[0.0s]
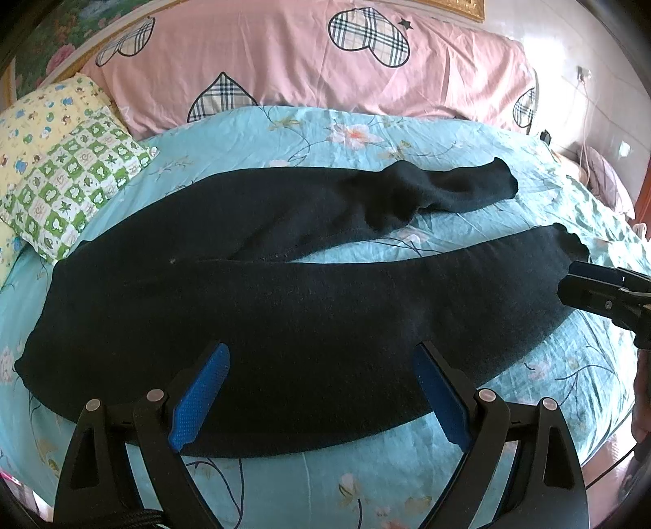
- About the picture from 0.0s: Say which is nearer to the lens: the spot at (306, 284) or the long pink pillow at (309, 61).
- From the camera's viewpoint, the closer of the spot at (306, 284) and the long pink pillow at (309, 61) is the spot at (306, 284).
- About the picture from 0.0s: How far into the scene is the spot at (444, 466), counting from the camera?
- Relative to the camera, the spot at (444, 466) sits at a depth of 10.8 cm.
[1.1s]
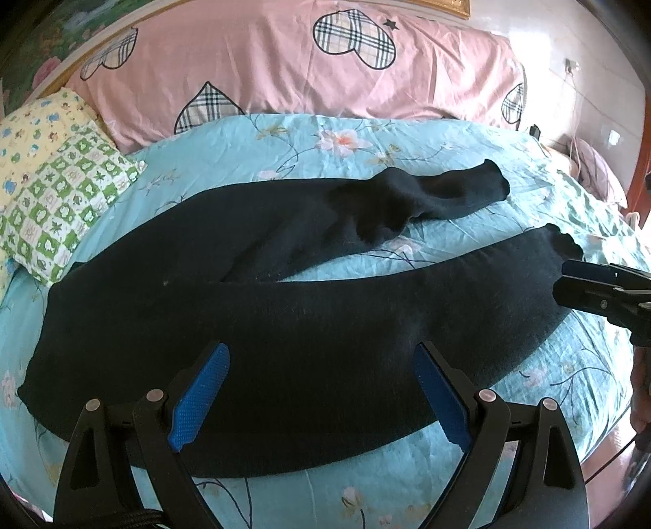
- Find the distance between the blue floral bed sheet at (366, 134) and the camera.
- Looking through the camera, the blue floral bed sheet at (366, 134) is about 44.5 cm away.
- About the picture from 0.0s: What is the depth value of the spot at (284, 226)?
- Measured from the camera, the spot at (284, 226) is 23.9 cm away.
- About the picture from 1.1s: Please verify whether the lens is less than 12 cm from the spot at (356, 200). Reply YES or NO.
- NO
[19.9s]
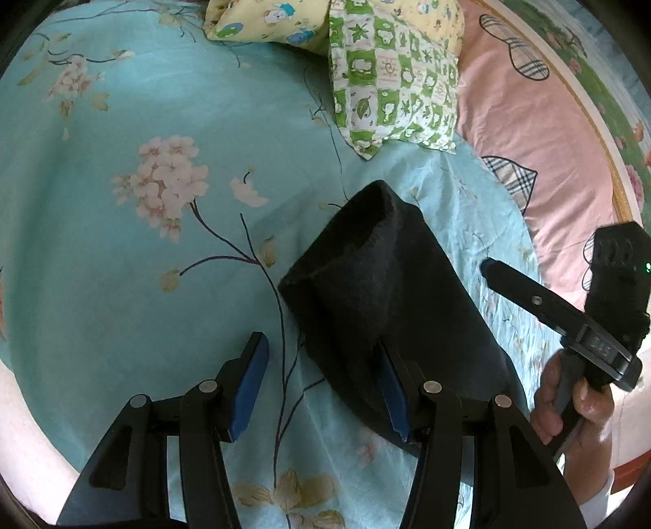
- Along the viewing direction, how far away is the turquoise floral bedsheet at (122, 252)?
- The turquoise floral bedsheet at (122, 252) lies at roughly 9.3 cm from the camera.
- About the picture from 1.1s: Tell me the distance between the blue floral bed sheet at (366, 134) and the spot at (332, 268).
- The straight-line distance between the blue floral bed sheet at (366, 134) and the spot at (332, 268) is 35.5 cm.
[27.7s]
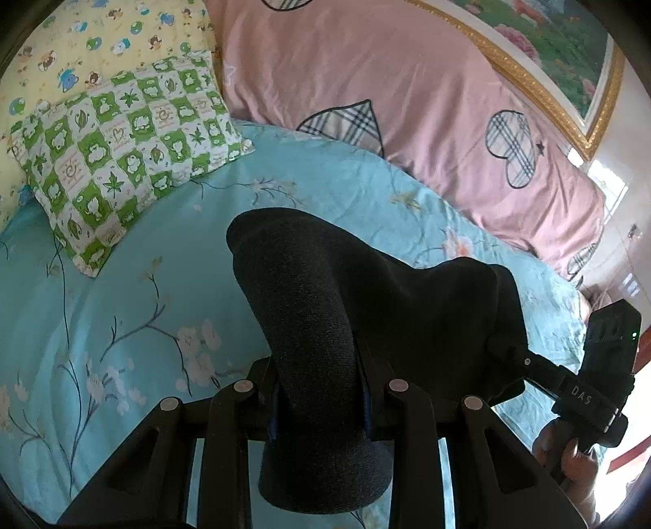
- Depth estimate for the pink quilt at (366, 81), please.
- In camera coordinates, the pink quilt at (366, 81) has a depth of 34.2 cm.
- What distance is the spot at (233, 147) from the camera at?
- From the lens, the spot at (233, 147) is about 35.6 cm away.
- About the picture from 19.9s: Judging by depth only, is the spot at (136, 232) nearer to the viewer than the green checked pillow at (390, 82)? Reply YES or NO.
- YES
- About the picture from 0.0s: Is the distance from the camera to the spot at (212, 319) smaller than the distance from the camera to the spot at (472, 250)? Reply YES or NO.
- YES
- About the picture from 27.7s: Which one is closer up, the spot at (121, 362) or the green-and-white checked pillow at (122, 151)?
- Depth-wise, of the spot at (121, 362) and the green-and-white checked pillow at (122, 151), the nearer is the spot at (121, 362).
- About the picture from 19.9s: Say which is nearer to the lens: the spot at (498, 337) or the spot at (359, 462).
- Between the spot at (498, 337) and the spot at (359, 462), the one more in the foreground is the spot at (359, 462).
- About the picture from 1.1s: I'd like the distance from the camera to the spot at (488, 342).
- The distance from the camera to the spot at (488, 342) comes out to 15.6 cm.
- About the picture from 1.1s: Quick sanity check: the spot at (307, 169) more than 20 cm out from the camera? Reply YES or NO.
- YES
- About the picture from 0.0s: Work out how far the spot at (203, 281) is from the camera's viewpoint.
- The spot at (203, 281) sits 19.5 cm from the camera.
